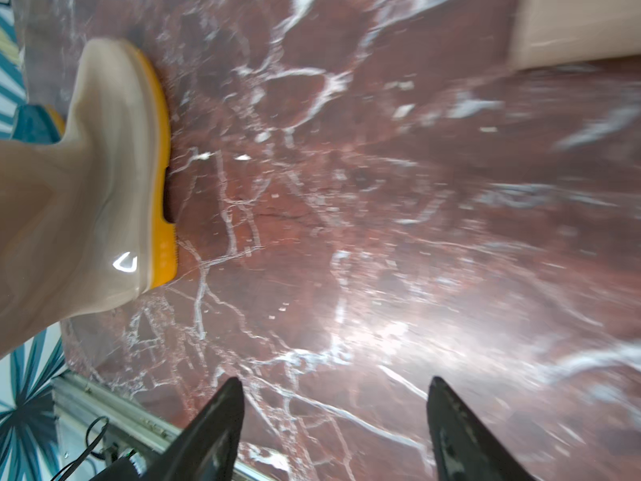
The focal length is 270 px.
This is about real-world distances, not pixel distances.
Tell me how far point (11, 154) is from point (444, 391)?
311 mm

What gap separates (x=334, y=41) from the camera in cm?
19.0

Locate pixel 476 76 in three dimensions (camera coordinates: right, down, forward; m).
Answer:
(0.090, -0.088, 0.151)

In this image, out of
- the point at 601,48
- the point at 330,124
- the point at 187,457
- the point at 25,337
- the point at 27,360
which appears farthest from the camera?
the point at 27,360

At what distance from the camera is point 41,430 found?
1.800 feet

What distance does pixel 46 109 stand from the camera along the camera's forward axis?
0.381 m

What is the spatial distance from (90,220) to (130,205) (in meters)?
0.033

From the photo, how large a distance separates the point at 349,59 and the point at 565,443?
259 mm

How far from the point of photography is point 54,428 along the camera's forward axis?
56.6 centimetres

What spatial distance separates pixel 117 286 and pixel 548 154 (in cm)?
35.5

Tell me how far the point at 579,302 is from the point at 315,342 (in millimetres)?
177

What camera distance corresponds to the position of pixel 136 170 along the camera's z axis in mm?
271

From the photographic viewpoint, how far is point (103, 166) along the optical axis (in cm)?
25.8

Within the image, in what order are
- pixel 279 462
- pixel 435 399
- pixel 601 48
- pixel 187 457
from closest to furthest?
pixel 187 457 < pixel 435 399 < pixel 601 48 < pixel 279 462

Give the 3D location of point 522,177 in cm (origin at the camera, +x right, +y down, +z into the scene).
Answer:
(11.3, -3.3, 14.6)

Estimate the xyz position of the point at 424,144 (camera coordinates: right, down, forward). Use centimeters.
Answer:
(6.7, -5.7, 16.9)

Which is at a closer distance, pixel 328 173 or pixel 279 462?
pixel 328 173

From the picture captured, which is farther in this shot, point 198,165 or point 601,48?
point 198,165

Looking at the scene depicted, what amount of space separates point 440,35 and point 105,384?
595 millimetres

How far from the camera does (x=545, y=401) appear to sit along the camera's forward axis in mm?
153

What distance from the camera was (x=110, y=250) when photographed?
26.3 centimetres

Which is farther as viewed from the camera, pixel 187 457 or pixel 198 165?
pixel 198 165

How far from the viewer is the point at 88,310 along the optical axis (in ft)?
0.846
